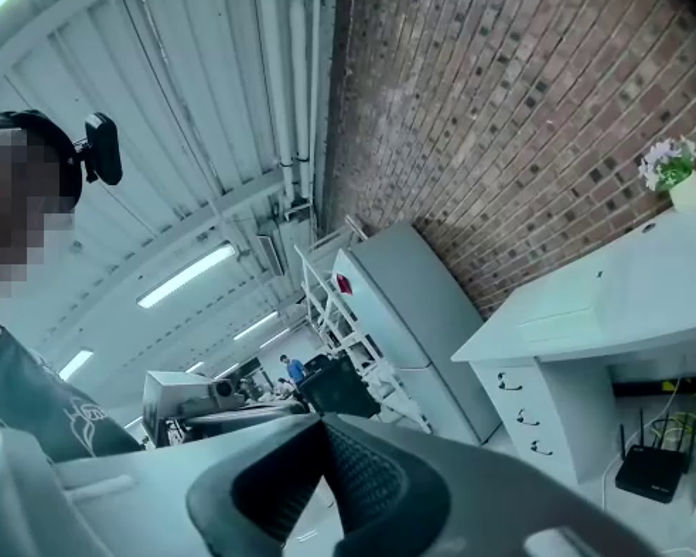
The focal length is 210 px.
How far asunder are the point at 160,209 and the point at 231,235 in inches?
38.98

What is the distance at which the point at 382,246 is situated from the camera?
1.371 m

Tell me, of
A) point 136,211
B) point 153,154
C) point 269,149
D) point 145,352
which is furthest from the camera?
point 145,352

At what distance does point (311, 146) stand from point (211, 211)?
117.5 centimetres

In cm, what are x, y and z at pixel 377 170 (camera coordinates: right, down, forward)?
(23.0, -81.9, 156.5)

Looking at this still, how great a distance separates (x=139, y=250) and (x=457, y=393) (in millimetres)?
2999

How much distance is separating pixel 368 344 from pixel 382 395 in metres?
0.793

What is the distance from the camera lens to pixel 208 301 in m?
3.167

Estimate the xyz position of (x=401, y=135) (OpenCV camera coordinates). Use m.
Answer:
(0.343, -0.888, 1.218)

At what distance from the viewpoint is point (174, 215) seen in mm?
1717

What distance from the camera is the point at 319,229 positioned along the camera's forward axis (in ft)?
10.233

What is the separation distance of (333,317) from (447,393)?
1688 mm

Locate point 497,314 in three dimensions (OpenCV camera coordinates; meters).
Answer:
(0.726, 0.154, 0.935)

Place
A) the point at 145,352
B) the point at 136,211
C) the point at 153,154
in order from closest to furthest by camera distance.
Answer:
the point at 153,154, the point at 136,211, the point at 145,352

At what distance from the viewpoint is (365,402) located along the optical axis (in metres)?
1.629

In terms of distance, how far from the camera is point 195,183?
165.1cm

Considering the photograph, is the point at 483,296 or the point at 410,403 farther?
the point at 410,403

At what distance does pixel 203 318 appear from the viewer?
3.119 m

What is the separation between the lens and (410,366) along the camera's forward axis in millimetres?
1275

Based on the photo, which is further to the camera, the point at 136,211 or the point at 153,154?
the point at 136,211

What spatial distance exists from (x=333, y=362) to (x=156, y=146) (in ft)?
7.412

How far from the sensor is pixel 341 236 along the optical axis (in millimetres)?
2097

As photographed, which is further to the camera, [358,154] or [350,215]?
[350,215]
